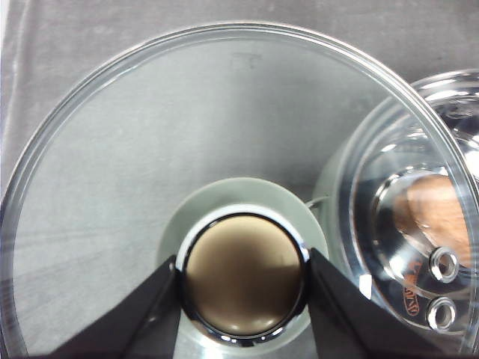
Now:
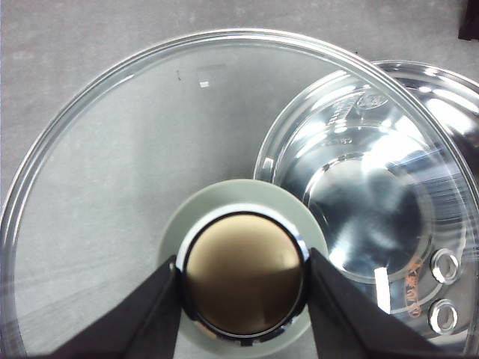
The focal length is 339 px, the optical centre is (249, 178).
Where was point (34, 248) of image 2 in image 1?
[98, 216]
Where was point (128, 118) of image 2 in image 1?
[198, 102]
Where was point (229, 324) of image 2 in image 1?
moved
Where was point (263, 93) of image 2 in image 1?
[334, 91]
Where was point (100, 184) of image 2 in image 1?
[165, 163]
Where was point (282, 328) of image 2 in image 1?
moved
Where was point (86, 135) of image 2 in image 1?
[156, 114]
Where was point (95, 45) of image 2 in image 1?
[173, 26]
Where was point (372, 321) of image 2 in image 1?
on the gripper
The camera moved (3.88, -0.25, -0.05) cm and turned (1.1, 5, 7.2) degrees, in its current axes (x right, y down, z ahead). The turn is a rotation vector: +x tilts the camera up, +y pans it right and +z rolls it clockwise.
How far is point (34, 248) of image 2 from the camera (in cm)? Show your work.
In image 1: (98, 216)
Lens distortion: small
Without the rotation = (98, 216) rotated by (-1.1, -5, -7.2) degrees = (67, 246)
Shift in x = 67 - 34 = 33 px
Pixels from centre = 67 - 249 = -182 px
Depth = (focal length * move right - pixels from centre * move ahead) / shift = (339 * 3.88 - (-182) * (-0.05)) / 33 = (1315.32 - 9.1) / 33 = 1306.22 / 33 = 39.6 cm
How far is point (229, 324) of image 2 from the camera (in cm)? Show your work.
In image 1: it moved, so can't triangulate
Depth ~ 10.9 cm
